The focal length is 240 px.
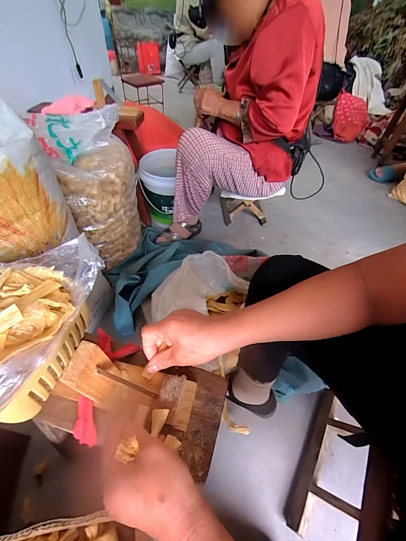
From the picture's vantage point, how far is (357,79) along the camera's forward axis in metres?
1.947

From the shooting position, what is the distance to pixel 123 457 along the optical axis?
23.2 cm

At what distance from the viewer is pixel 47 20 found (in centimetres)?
106.3

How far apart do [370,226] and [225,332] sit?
3.882ft

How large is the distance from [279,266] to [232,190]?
573 millimetres

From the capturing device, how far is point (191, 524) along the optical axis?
19.5 cm

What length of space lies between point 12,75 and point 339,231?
1.807 meters

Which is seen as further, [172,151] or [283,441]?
[172,151]

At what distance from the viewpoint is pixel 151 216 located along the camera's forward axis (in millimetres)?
1088

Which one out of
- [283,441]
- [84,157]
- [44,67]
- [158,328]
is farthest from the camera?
[44,67]

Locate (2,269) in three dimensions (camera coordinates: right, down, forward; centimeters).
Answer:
(-29.5, -0.2, 35.2)

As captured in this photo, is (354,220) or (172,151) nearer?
(172,151)

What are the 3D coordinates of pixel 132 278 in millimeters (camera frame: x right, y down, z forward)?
(-222, 27, 755)

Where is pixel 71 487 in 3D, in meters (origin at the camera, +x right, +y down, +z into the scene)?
(-0.305, 0.502, 0.553)

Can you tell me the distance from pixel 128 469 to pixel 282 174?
0.919 metres

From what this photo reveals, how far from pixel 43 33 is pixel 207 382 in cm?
163.1

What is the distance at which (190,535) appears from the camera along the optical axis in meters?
0.190

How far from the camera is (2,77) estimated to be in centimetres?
120.3

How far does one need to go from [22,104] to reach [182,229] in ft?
3.980

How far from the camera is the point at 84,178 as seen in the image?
2.142 feet

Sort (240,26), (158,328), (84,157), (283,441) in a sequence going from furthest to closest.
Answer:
(240,26) > (84,157) > (283,441) > (158,328)

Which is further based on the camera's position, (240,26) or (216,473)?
(240,26)

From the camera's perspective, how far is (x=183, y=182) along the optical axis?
779mm
